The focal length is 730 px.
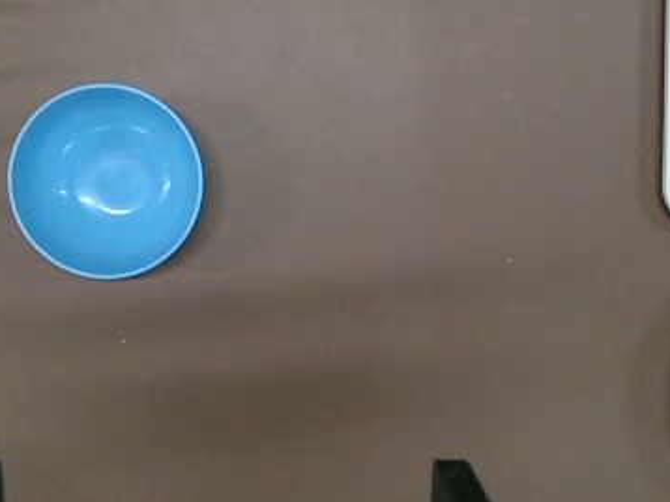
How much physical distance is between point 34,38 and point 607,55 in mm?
431

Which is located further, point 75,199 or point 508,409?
point 508,409

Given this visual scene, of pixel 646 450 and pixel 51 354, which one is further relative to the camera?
pixel 646 450

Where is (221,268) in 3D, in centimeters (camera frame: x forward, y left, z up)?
(54.9, 8.7, -1.3)

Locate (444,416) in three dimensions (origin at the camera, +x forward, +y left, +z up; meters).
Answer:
(0.581, -0.083, -0.127)

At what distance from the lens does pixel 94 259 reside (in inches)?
19.96

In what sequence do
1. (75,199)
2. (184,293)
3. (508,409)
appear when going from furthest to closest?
(508,409) → (184,293) → (75,199)

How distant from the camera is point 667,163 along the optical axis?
0.567 meters

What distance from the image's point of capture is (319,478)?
0.577 meters

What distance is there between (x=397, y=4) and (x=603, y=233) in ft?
0.769

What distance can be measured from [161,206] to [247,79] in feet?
0.376

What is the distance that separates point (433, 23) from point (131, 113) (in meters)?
0.233

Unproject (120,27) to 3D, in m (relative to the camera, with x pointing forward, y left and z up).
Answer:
(0.518, 0.160, 0.167)

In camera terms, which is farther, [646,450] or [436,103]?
[646,450]

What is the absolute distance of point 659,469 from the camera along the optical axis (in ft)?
1.980

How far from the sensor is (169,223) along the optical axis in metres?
0.518

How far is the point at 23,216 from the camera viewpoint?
481mm

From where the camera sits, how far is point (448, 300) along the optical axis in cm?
56.9

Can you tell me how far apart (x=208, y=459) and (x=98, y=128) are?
0.876 ft

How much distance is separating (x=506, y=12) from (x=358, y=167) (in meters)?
0.160

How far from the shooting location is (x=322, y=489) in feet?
1.898

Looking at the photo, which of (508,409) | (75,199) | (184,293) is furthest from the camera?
(508,409)

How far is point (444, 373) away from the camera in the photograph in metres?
0.576
